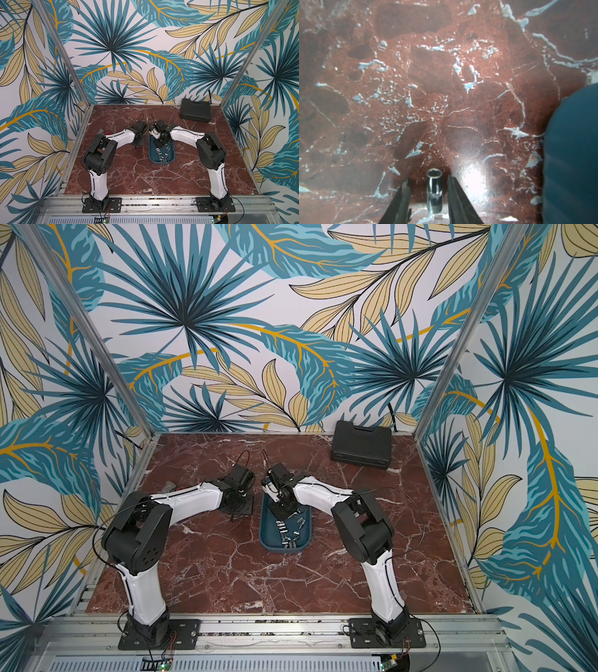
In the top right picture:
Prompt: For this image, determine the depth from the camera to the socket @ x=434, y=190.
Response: About 8.7 cm.

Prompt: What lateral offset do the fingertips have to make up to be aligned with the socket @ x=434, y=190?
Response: For the socket @ x=434, y=190: 0.3 cm to the right.

